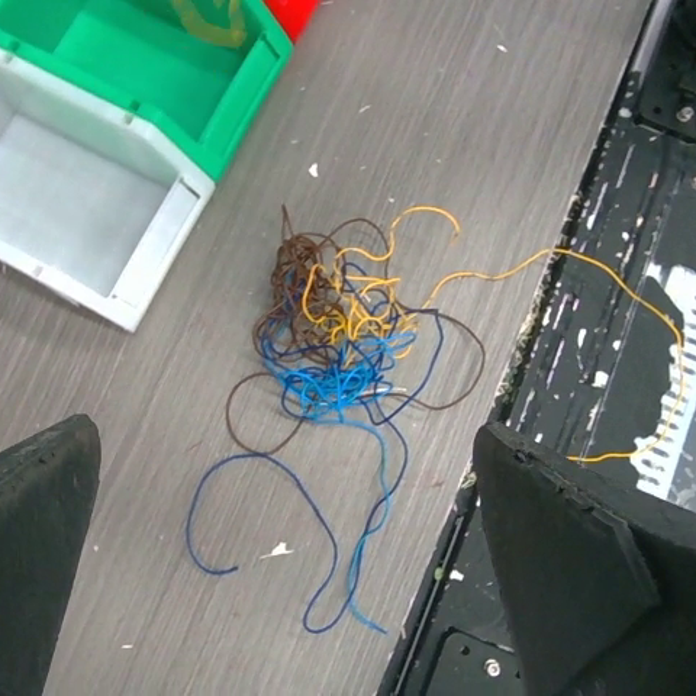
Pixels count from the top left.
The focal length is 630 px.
Give the lateral move that would center the gripper on the white bin at <23, 166>.
200 millimeters left
My fingers vs the green bin at <180, 58>: how far apart, left to right?
85 millimeters left
What distance along the pointing axis separates the jaws from the green bin at <180, 58>?
about 403 millimeters
By how much should the gripper move forward to bring its tips level with the white bin at <23, 166>?
about 325 millimeters
